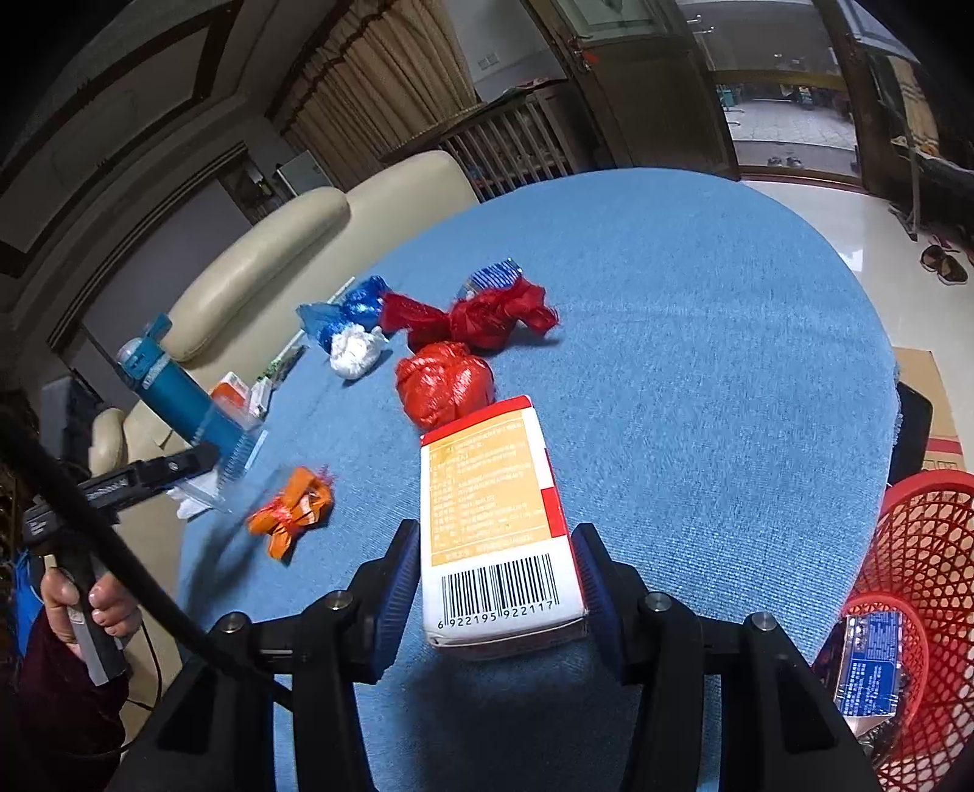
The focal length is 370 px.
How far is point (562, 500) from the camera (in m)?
0.165
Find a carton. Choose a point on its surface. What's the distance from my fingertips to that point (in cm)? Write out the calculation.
Where the fingertips would meet: pixel (495, 531), depth ≈ 12.9 cm
Carton: pixel (497, 518), depth ≈ 10.8 cm
Forward = object depth - fingertip depth = 10.8 - 12.9 = -2.1 cm
Right of the fingertips ≈ 0.0 cm
Down from the fingertips ≈ -1.0 cm
Distance = sqrt(forward^2 + right^2 + down^2) = sqrt((-2.1)^2 + 0.0^2 + (-1.0)^2) = 2.3 cm
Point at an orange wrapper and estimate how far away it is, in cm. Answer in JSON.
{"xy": [293, 509], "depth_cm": 23.8}
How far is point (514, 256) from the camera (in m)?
0.376
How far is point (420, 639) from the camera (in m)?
0.148
